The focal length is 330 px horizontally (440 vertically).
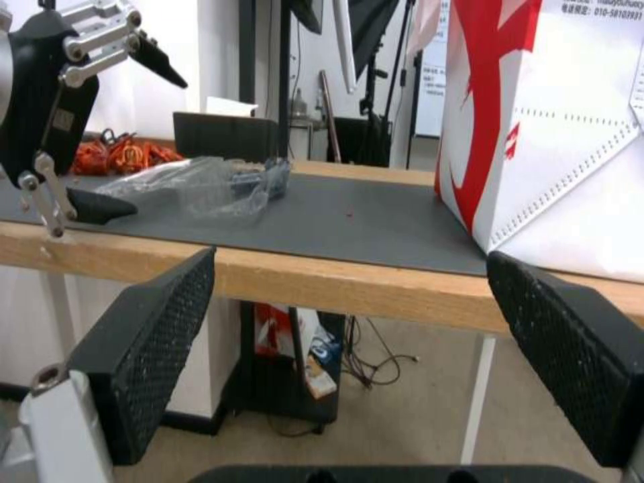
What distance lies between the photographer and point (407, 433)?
120.4cm

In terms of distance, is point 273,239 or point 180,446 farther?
point 180,446

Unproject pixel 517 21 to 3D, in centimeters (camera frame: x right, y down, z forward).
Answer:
(15.7, -13.4, 25.9)

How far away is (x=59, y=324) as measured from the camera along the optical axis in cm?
100.0

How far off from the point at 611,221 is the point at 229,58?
1.026 metres

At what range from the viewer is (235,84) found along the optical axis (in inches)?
42.55

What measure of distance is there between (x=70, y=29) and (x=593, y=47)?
369 mm

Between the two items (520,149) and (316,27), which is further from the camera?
(316,27)

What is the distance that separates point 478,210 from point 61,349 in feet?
4.108

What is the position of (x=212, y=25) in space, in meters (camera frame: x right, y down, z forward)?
(-0.315, -0.467, 0.917)

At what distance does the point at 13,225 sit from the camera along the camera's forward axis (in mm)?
292

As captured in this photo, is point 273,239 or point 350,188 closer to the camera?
point 273,239

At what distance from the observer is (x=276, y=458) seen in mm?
1079

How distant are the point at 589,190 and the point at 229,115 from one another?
2.302 ft

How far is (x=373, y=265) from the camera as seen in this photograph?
26.7 centimetres

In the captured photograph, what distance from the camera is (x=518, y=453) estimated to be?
1.156 metres

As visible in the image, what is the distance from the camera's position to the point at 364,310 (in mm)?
245
